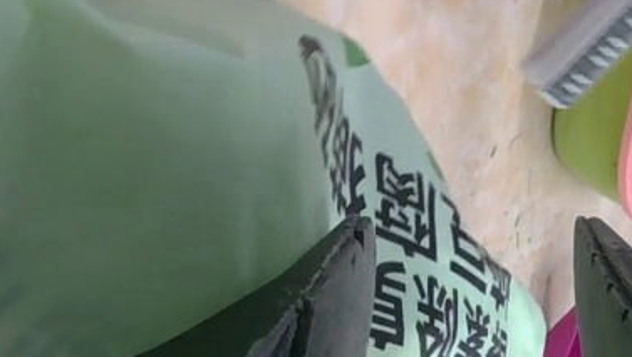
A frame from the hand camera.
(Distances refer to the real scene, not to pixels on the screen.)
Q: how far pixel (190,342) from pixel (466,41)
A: Approximately 38.6 centimeters
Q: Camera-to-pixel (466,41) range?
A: Approximately 44.5 centimeters
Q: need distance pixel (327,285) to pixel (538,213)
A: Approximately 52.4 centimeters
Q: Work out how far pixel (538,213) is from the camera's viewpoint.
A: Approximately 59.8 centimeters
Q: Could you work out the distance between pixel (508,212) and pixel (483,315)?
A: Approximately 35.9 centimeters
